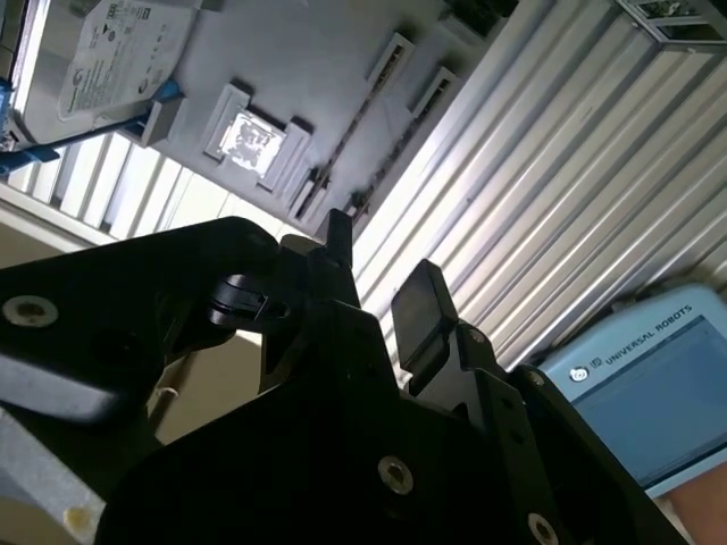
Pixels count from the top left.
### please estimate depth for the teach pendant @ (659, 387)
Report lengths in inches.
16.0 in

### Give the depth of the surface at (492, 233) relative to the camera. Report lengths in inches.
14.4 in

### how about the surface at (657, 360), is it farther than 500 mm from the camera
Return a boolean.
false

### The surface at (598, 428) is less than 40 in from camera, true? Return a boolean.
true

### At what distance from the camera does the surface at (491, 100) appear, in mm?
318 mm

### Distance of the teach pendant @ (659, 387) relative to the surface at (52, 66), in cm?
49.4 cm

